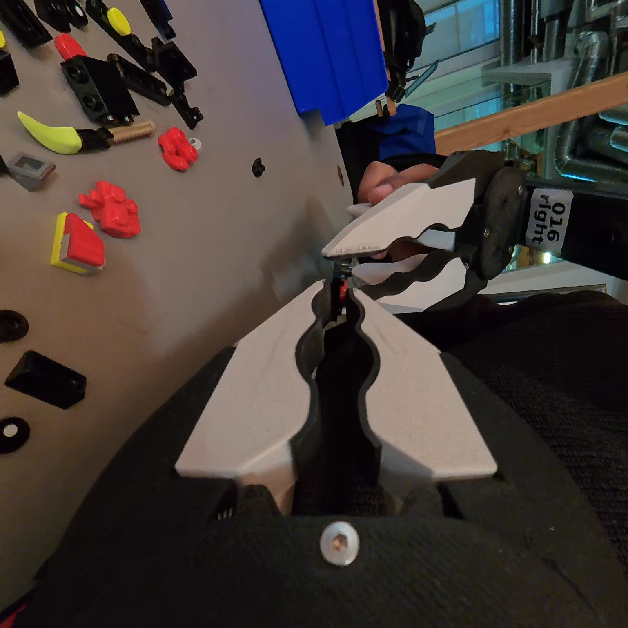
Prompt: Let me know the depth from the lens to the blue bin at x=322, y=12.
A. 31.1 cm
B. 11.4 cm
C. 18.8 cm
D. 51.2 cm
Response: A.

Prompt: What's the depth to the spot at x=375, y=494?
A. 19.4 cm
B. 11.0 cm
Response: A.

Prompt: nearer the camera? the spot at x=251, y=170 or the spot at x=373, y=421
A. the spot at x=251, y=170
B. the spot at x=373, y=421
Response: B.

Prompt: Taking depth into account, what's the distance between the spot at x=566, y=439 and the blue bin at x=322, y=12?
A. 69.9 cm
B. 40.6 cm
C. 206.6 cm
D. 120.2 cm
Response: B.

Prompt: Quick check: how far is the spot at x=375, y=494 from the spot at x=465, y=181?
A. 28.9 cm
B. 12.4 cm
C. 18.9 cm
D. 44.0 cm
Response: C.

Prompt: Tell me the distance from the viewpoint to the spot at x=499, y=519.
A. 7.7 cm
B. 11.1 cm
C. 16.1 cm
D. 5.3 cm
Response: D.

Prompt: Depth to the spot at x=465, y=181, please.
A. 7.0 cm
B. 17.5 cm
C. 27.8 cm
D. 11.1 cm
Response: B.

